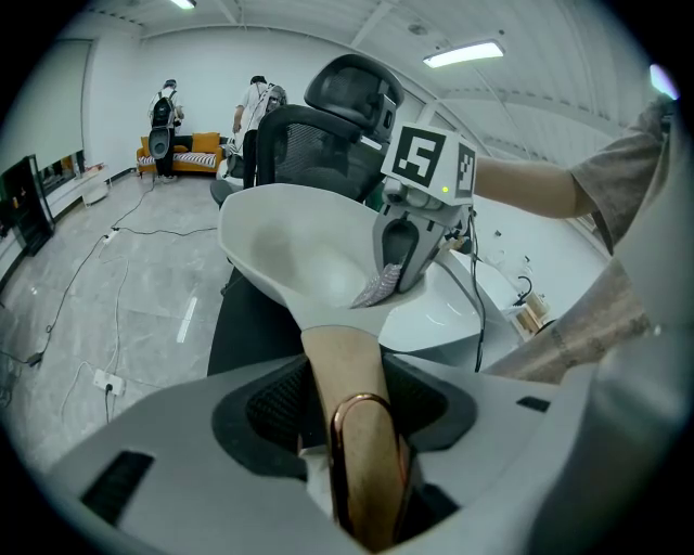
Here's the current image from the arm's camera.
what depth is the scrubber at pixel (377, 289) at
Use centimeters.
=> The depth is 19.9cm.
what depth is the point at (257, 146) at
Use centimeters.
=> The depth is 28.0cm.
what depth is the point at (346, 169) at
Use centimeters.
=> The depth is 46.0cm.
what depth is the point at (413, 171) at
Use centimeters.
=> The depth is 14.1cm.
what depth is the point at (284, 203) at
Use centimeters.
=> The depth is 28.0cm.
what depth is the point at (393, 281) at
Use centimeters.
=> The depth is 20.3cm.
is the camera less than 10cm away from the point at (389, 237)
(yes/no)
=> no
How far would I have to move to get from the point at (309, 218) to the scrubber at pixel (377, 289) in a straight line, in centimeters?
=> Straight line: 21.0cm.
